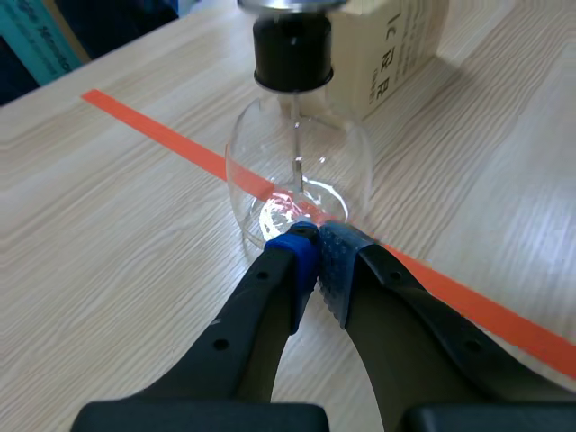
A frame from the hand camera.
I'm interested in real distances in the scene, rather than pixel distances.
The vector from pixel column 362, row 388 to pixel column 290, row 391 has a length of 4 centimeters.
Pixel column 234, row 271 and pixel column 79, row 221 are 14 centimeters apart.
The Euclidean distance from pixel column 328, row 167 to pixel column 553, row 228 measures 17 centimeters.
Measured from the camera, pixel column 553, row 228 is 25 centimeters away.
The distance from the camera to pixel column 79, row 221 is 28 centimeters.
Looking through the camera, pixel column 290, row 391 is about 19 centimeters away.
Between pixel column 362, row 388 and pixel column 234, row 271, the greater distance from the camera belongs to pixel column 234, row 271.
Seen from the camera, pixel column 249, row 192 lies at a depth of 21 centimeters.
